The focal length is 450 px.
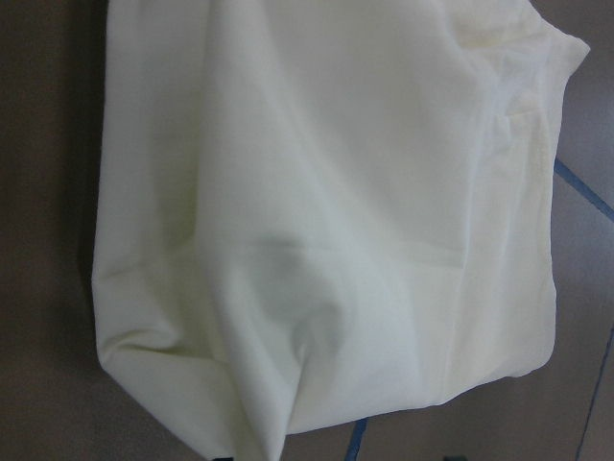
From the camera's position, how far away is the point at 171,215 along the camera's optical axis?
175 mm

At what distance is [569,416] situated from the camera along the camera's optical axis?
478mm

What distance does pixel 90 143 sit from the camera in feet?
0.512

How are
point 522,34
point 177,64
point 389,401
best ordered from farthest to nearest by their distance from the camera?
point 522,34, point 389,401, point 177,64

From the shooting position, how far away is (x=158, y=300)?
0.577ft

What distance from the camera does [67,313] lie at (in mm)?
159

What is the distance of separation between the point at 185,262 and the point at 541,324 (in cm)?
30.0

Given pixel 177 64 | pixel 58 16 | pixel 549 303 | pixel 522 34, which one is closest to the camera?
pixel 58 16

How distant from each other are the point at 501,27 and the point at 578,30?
14.1cm

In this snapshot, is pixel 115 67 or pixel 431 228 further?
pixel 431 228

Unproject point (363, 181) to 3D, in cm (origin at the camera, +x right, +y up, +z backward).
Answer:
(2.8, 2.6, -22.5)

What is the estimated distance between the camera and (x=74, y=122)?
15.2 centimetres

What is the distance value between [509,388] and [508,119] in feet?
0.749

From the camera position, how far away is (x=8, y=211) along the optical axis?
0.144 m

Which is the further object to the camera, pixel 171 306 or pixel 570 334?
pixel 570 334

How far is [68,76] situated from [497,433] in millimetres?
402

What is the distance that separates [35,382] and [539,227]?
34.0 centimetres

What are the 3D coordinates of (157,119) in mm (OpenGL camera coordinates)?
(-56, 42, -166)

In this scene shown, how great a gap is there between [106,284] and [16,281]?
0.028 metres

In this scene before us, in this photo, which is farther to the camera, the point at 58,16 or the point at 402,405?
the point at 402,405

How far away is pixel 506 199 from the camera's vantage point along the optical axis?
1.036 ft

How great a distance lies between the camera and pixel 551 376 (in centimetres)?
43.1

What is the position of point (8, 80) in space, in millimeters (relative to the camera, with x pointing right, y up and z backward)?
(-93, 48, -138)
